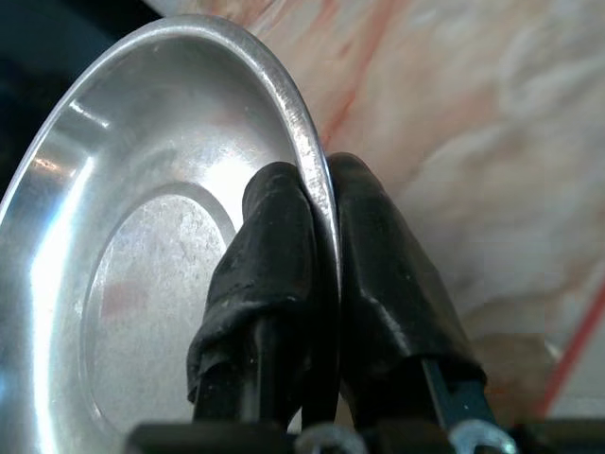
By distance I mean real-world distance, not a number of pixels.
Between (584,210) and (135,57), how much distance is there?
16.7 cm

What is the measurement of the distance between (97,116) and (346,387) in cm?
16.1

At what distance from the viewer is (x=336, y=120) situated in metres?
0.243

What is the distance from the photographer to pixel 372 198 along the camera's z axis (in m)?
0.069

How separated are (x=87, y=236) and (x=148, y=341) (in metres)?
0.077

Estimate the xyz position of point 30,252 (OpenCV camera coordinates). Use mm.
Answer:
(-134, 15, 188)

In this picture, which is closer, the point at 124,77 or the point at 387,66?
the point at 124,77

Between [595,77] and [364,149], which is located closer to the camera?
[595,77]

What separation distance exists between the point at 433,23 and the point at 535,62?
0.236ft

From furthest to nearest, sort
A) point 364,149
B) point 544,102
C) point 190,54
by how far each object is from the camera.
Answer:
point 364,149, point 544,102, point 190,54

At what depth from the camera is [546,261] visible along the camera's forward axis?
0.132m

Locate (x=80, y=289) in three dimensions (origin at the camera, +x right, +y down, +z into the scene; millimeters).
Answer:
(-105, 33, 181)

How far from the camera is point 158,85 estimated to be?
14.6 cm

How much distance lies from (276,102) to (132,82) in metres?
0.095

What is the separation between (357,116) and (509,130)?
0.305ft

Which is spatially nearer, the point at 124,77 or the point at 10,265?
the point at 124,77

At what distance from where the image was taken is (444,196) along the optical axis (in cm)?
17.0

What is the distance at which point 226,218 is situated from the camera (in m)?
0.128

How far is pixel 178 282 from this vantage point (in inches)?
5.24

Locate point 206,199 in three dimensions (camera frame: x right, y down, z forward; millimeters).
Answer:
(-34, -8, 137)

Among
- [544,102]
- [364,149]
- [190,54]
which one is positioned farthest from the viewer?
[364,149]

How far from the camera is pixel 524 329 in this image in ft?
0.420

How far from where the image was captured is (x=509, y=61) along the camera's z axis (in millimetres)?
169
